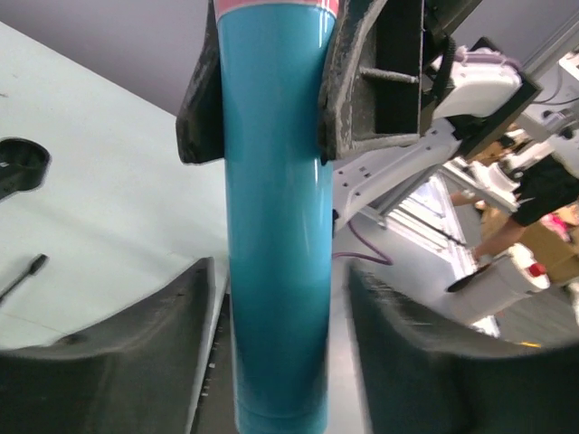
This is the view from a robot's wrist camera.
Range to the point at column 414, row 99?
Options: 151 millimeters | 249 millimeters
151 millimeters
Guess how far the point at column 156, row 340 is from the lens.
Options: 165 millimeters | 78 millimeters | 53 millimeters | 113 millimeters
78 millimeters
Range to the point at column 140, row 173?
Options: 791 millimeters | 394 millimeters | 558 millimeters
558 millimeters
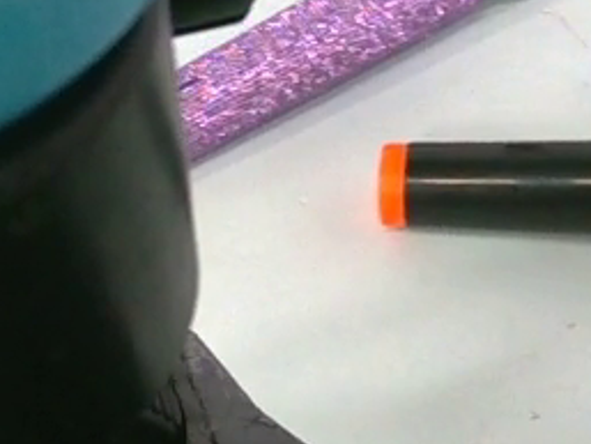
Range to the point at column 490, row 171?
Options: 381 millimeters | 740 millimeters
381 millimeters
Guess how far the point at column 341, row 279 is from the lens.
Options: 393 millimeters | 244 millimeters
393 millimeters
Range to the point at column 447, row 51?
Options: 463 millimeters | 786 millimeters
463 millimeters
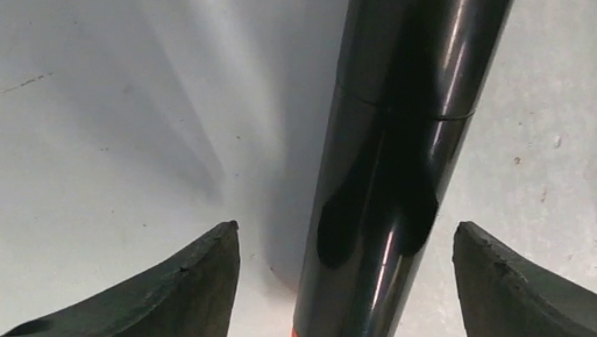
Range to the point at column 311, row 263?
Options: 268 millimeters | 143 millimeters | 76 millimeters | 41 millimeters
143 millimeters
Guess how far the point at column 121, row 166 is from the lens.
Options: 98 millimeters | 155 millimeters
155 millimeters
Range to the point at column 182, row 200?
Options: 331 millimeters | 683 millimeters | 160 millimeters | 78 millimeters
160 millimeters
